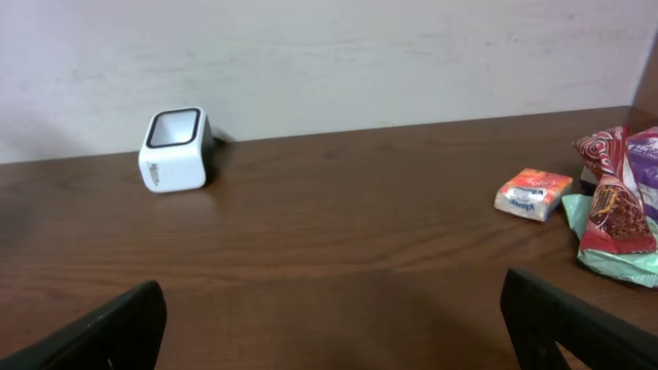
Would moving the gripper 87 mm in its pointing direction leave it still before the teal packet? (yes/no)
Yes.

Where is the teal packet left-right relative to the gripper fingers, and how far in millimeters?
Right by 245 mm.

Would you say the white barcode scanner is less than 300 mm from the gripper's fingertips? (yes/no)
No.

